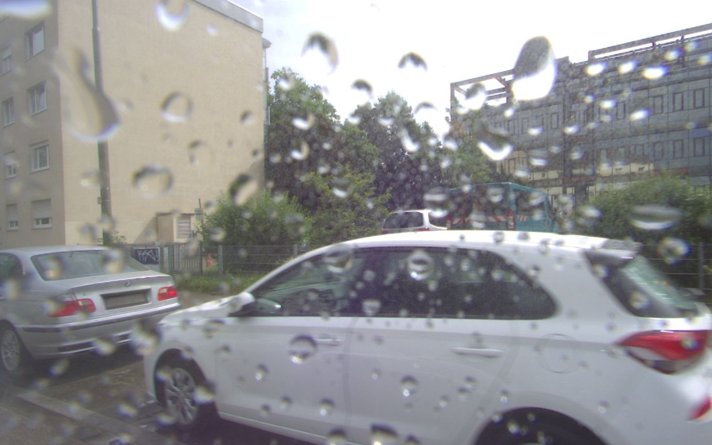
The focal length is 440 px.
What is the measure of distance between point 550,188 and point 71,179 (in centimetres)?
3843

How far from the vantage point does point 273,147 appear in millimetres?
30874

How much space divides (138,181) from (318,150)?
1226cm

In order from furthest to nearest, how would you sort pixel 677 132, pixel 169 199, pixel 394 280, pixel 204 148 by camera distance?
pixel 677 132 → pixel 204 148 → pixel 169 199 → pixel 394 280

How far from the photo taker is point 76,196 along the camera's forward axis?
2169 centimetres

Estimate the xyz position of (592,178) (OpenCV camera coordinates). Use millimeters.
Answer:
(21846, -3908, 40156)

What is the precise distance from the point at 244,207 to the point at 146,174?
1356 cm

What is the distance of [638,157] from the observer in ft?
125

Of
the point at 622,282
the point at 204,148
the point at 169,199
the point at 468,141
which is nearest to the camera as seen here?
the point at 622,282

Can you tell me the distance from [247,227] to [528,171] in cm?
3718

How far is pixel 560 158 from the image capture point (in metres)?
42.0

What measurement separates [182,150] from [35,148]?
7.07 m

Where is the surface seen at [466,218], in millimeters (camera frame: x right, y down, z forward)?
(3033, -105, 11991)

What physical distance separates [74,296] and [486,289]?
14.9ft

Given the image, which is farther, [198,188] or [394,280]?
[198,188]

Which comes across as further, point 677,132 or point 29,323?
point 677,132

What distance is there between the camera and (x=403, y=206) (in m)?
43.4

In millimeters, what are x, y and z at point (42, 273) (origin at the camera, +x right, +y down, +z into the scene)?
(-3466, 543, 5023)

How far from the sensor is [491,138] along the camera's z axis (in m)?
10.2

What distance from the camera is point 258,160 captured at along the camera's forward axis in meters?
30.9

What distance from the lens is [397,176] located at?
41166 millimetres

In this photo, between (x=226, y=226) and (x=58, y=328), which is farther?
(x=226, y=226)

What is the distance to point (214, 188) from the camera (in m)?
27.9
